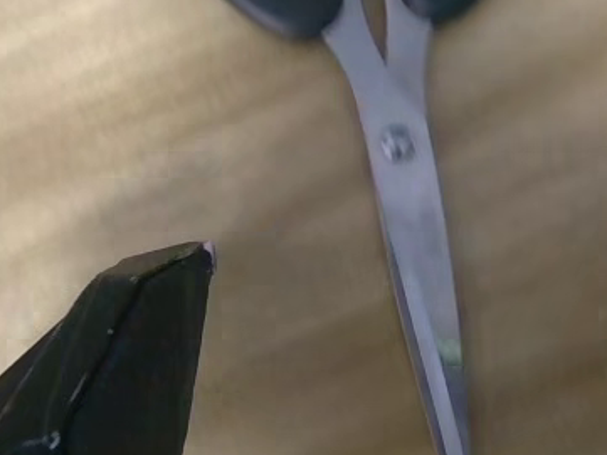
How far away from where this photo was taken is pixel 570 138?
109mm

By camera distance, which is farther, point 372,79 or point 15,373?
point 372,79

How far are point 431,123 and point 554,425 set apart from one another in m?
0.054

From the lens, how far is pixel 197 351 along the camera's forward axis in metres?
0.096

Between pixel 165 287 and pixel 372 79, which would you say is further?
pixel 372 79

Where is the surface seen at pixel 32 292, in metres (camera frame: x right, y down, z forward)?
(-0.045, 0.011, 0.116)

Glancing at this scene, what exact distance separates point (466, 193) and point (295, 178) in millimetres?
29

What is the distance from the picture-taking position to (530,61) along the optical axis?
0.363ft

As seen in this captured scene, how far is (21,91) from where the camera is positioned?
118mm

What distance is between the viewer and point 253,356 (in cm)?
11.0

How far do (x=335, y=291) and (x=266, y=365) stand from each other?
16 millimetres

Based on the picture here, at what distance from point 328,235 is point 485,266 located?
0.026 m

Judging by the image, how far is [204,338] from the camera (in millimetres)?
112

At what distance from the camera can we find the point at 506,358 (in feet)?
0.348

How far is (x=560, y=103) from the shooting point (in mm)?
110

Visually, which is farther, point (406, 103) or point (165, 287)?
point (406, 103)

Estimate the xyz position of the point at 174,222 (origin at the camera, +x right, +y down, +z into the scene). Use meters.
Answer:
(-0.021, -0.001, 0.114)

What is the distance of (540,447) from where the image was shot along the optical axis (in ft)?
0.341

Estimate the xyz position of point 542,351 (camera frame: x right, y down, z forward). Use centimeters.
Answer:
(3.9, 2.0, 10.6)

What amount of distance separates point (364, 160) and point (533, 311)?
3.8cm

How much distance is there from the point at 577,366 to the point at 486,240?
25mm
